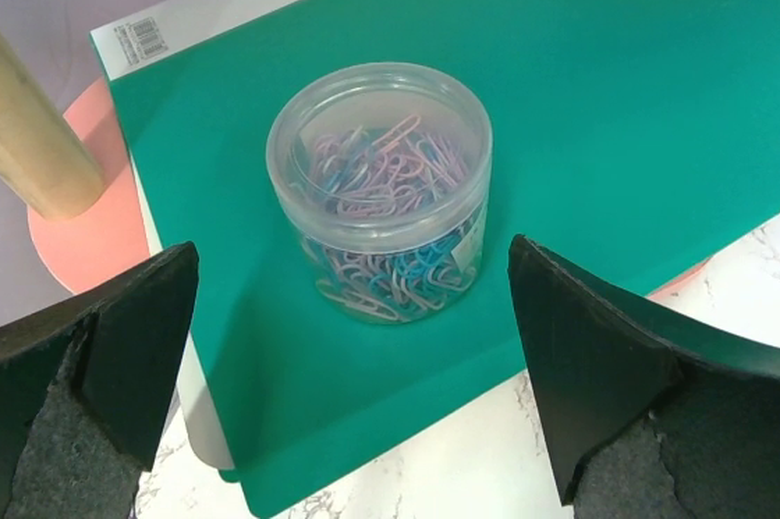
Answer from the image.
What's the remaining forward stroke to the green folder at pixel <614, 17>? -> 4.7 inches.
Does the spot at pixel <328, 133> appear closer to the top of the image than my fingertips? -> Yes.
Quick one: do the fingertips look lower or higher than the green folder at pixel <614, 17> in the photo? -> Lower.
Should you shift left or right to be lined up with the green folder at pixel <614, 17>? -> Right.
